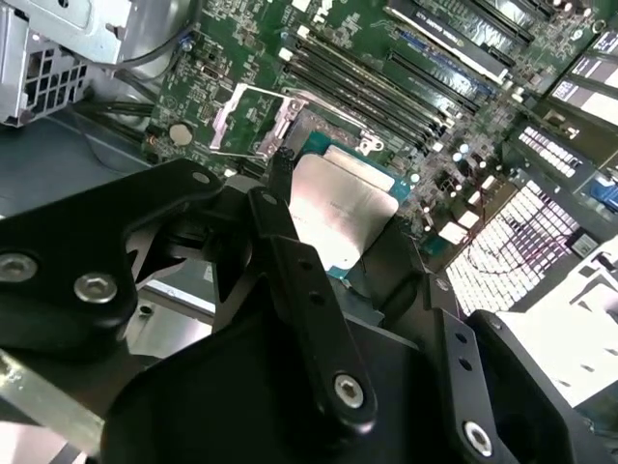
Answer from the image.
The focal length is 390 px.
- How far back from the lens is the cpu seen at 343,217 (inches)? Tell me briefly.
- It's roughly 5.9 inches from the lens.
- depth of the spot at pixel 327,264
Use inches. Tell me briefly.
- 6.3 inches, roughly.
- Who's farther from the camera here, the spot at pixel 489,104 or the spot at pixel 445,258? Tell me briefly.
- The spot at pixel 445,258, I'd say.
